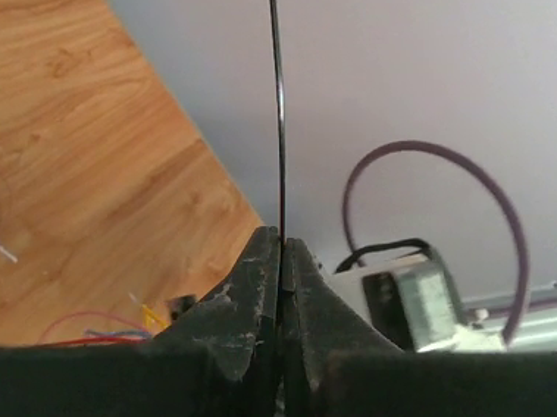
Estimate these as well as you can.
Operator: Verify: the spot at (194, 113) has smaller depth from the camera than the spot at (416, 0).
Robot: No.
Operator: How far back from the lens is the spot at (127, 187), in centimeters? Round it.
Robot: 66 cm.
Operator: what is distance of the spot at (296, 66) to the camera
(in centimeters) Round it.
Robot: 82 cm.
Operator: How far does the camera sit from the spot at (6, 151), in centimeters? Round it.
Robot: 55 cm.
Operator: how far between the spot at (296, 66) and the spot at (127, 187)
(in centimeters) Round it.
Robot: 31 cm.
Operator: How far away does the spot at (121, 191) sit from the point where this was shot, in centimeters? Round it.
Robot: 65 cm.
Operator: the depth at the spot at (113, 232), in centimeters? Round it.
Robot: 62 cm.
